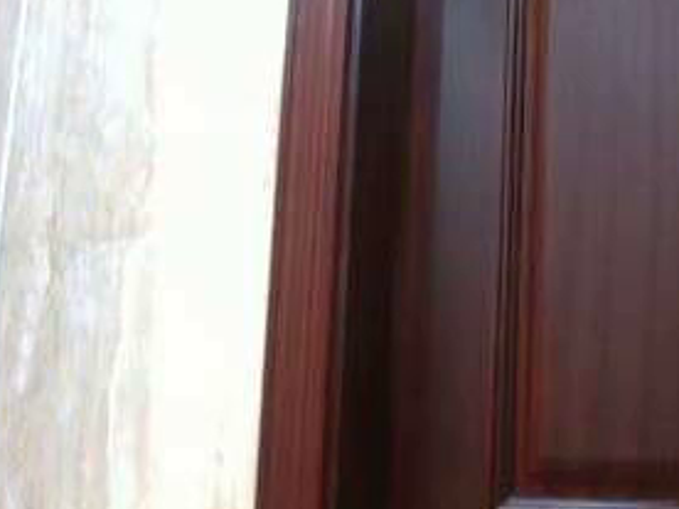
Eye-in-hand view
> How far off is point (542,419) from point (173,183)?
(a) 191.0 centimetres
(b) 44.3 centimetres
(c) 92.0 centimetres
(b)
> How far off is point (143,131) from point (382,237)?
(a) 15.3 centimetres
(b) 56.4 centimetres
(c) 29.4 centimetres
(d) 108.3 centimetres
(c)
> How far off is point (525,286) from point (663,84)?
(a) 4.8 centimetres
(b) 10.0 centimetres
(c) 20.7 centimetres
(c)
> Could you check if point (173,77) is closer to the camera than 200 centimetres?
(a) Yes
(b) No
(a)
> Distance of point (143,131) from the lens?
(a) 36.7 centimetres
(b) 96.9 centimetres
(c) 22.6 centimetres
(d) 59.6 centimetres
(b)
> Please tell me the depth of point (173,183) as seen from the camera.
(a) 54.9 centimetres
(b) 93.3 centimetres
(b)
